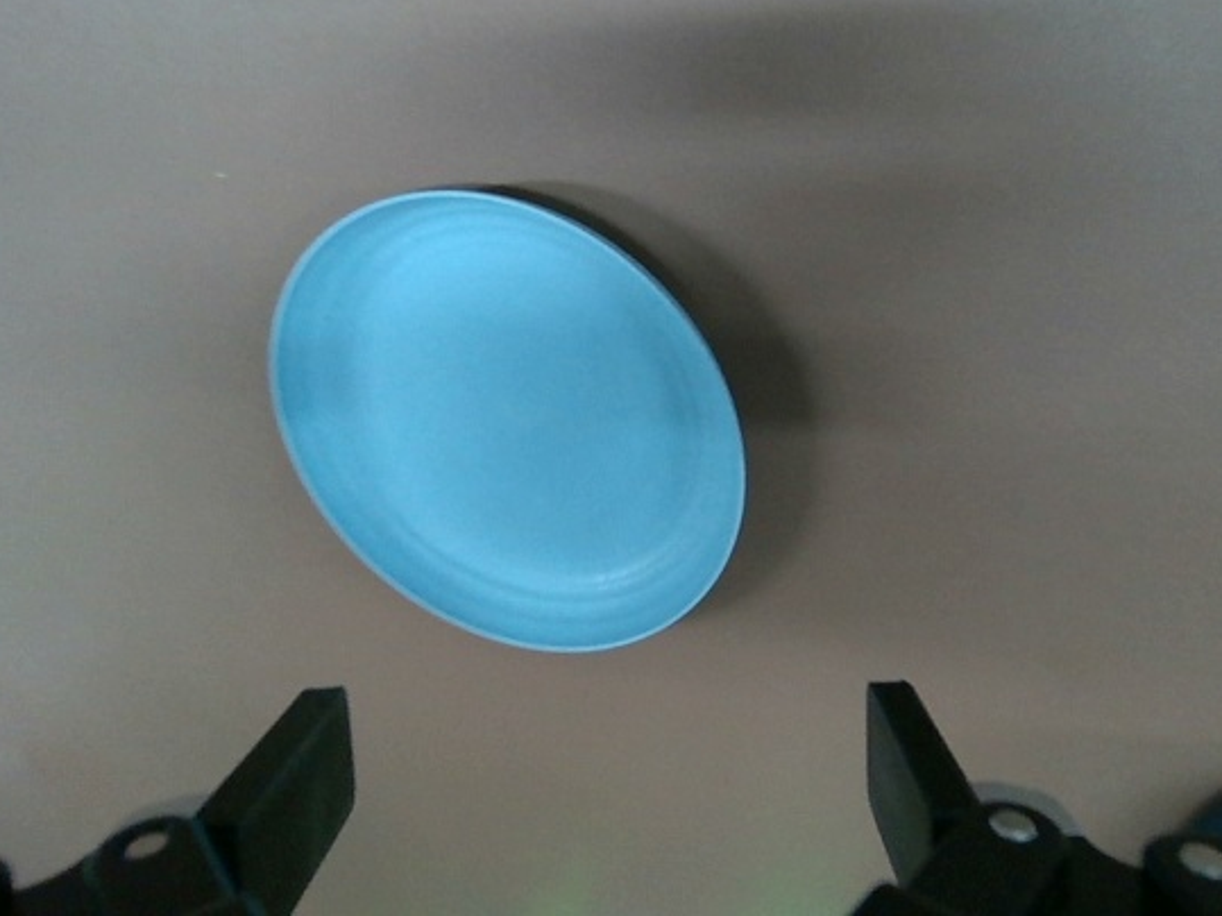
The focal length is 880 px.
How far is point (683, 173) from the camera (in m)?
0.297
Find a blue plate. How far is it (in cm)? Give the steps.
Position in the image: (506, 416)
Edges: (312, 245), (704, 593)
Size in the image = sqrt((704 - 312)**2 + (593 - 245)**2) = 524 px
Physical size ~ 20.3 cm
Distance from the camera = focal length * physical size / size in the image = 880 * 20.3 / 524 = 34.1 cm
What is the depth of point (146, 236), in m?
0.384
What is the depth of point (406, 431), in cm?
37.9
